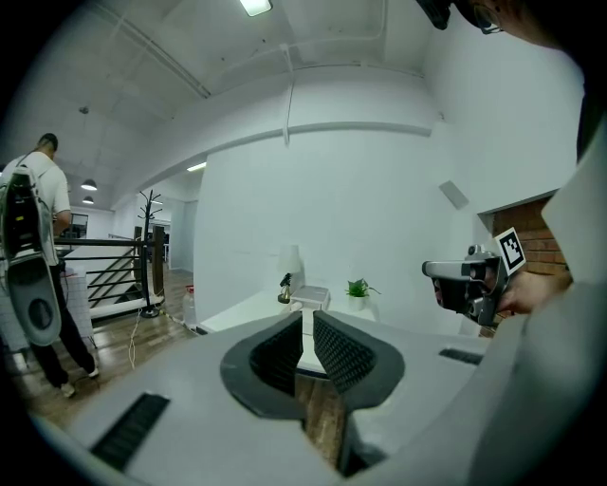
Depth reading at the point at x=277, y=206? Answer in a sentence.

As far as I can tell, the point at x=277, y=206 is 1.13 m from the camera.

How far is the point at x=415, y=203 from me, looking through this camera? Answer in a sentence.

The depth of the point at x=415, y=203 is 0.86 m.

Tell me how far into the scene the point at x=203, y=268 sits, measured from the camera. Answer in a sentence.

The estimated depth of the point at x=203, y=268 from the camera is 1.34 m.

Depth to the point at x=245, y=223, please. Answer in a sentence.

The camera sees the point at x=245, y=223 at a depth of 1.20 m.

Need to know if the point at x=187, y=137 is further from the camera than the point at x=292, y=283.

yes

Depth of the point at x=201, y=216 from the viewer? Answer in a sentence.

Relative to the camera, the point at x=201, y=216 sits at a depth of 1.37 m.

